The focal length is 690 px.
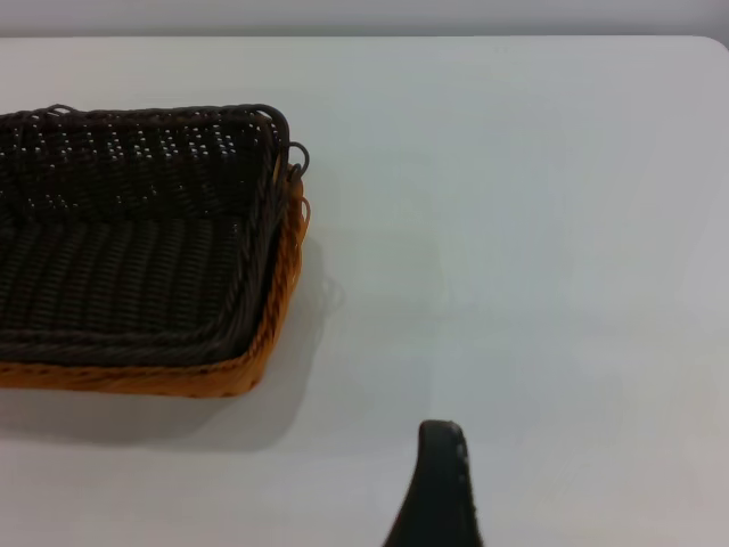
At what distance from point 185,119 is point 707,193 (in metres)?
0.434

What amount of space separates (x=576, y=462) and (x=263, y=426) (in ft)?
0.717

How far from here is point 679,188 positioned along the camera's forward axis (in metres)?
0.597

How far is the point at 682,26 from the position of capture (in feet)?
2.383

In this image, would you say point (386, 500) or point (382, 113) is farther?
point (382, 113)

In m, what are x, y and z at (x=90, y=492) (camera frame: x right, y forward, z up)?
(-0.184, 0.480, -0.147)

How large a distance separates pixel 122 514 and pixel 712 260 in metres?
0.481

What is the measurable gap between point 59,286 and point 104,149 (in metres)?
0.114

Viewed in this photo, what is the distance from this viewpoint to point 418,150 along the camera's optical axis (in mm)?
635

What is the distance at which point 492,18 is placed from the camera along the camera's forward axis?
732 millimetres

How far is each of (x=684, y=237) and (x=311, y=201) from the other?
0.310m

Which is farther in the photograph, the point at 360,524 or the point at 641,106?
the point at 641,106

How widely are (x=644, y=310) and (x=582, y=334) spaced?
0.174 feet

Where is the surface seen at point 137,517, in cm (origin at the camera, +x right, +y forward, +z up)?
(-14.8, 46.9, -16.0)

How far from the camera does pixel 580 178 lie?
0.609m

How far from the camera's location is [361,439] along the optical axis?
1.609 feet

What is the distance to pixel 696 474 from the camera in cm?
46.5

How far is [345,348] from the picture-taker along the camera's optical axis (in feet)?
1.739

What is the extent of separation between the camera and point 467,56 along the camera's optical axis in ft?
2.306

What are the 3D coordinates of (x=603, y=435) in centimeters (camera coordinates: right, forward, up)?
(16.9, 48.3, -10.8)
